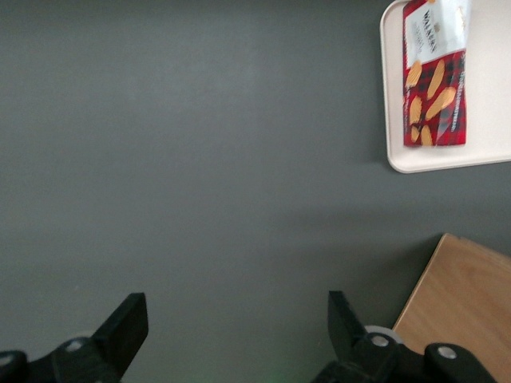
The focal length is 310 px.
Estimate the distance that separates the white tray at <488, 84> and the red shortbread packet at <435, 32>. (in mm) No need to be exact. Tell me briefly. Estimated: 148 mm.
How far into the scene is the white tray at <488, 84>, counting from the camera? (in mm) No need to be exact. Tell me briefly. 488 mm, roughly.
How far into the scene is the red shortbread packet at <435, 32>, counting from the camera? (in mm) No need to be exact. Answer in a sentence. I'd say 420 mm.
